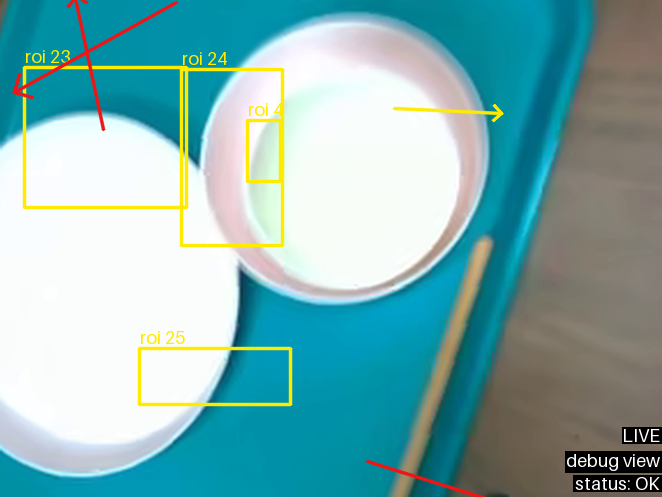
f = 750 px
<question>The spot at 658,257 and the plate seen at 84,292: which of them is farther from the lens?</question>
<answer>The plate seen at 84,292</answer>
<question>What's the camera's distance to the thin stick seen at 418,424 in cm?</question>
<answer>35.0 cm</answer>
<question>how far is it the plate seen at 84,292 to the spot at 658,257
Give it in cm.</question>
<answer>27.7 cm</answer>
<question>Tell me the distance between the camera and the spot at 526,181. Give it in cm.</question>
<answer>34.8 cm</answer>
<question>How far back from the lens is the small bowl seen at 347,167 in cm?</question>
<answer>36.0 cm</answer>
